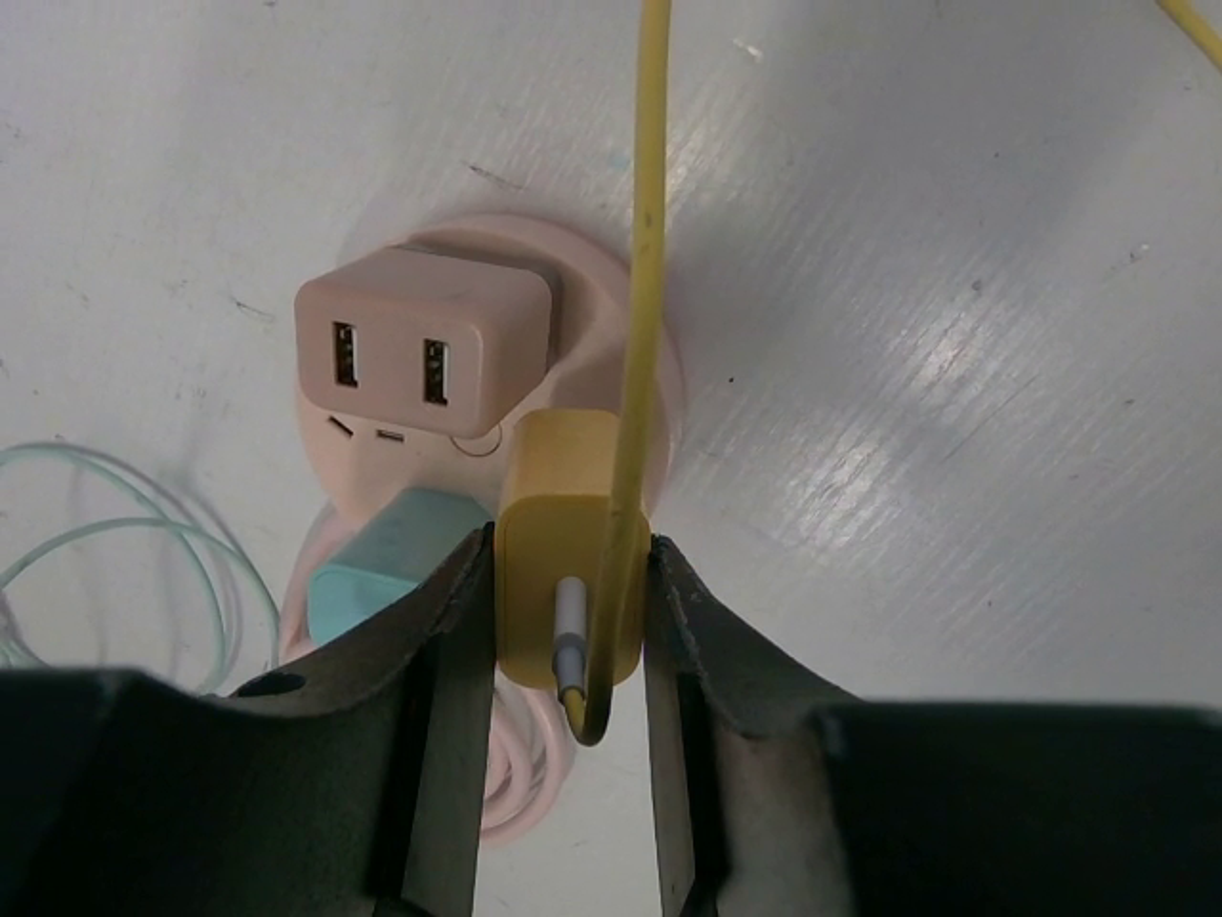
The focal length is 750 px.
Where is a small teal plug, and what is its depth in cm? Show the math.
Location: (392, 554)
Endpoints: (309, 630), (456, 496)
Apparent span = √((456 − 309)² + (630 − 496)²) = 199 px
Actual span ≈ 4.8 cm
Distance = focal length × actual span ÷ apparent span = 750 × 4.8 ÷ 199 = 18.1 cm
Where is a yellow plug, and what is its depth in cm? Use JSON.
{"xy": [558, 486], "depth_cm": 12.9}
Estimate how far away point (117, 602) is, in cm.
27.6
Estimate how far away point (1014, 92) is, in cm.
16.2
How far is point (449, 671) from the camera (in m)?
0.081
